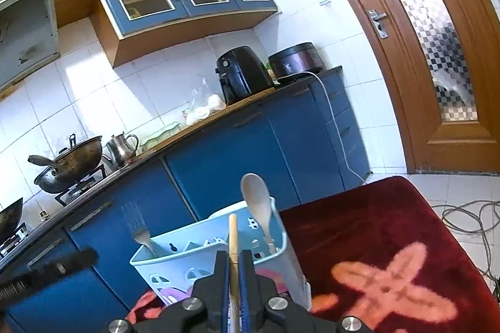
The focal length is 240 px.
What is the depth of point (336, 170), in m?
1.24
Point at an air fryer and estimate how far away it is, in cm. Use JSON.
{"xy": [242, 71], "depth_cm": 107.9}
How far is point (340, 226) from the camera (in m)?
0.37
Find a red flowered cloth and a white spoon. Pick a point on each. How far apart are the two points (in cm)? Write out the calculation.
Red flowered cloth: pixel (387, 238), depth: about 29.1 cm
White spoon: pixel (255, 195), depth: about 25.9 cm
Gap in the image plane: about 20.9 cm
Depth gap = 29.1 - 25.9 = 3.2 cm
Straight-line distance = sqrt(gap in the image plane^2 + depth gap^2) = sqrt(20.9^2 + 3.2^2) = 21.1 cm
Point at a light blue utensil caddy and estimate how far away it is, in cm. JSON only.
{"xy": [171, 270], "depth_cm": 25.6}
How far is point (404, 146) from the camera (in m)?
1.18
